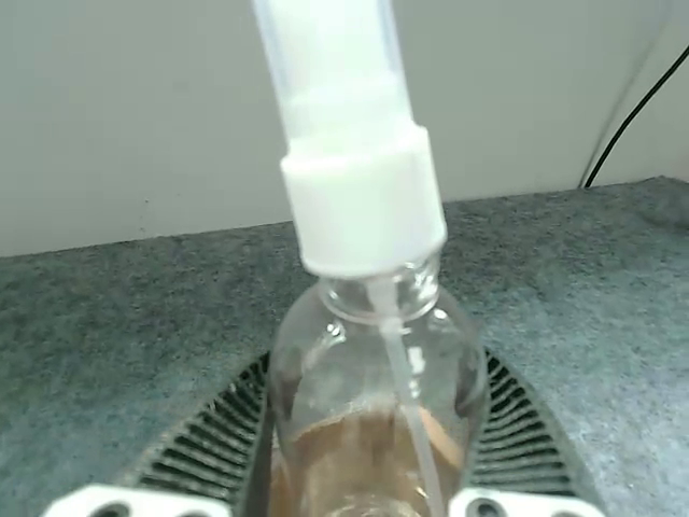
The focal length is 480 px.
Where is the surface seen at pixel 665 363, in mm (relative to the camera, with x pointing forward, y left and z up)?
(225, -143, -48)

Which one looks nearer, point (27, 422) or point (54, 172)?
point (27, 422)

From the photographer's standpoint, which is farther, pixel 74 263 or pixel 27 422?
pixel 74 263

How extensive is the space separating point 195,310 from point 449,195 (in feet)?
0.628

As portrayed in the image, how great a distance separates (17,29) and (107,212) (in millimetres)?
95

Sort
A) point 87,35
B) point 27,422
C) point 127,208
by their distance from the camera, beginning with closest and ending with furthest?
point 27,422
point 87,35
point 127,208

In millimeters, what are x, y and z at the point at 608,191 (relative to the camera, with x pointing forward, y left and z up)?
(369, -191, 51)

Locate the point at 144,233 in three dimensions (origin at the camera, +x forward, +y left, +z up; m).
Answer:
(0.281, 0.122, 0.015)

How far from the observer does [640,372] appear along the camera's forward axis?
220 mm

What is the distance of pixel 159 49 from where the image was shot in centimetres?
23.2

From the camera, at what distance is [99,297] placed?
0.237 metres

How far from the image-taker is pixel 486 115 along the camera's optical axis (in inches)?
12.35

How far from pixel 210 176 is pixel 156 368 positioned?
11.7 centimetres

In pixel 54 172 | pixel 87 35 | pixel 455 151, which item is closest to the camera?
pixel 87 35

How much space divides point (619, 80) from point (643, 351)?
0.199 metres

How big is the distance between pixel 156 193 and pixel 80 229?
0.046m

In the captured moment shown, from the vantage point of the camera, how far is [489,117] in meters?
0.316

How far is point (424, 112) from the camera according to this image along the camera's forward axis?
0.298 meters

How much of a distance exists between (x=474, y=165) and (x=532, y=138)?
0.045m

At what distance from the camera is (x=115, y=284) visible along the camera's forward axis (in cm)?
24.5

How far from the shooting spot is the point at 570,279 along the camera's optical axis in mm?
274

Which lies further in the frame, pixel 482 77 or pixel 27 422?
pixel 482 77

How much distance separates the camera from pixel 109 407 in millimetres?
188
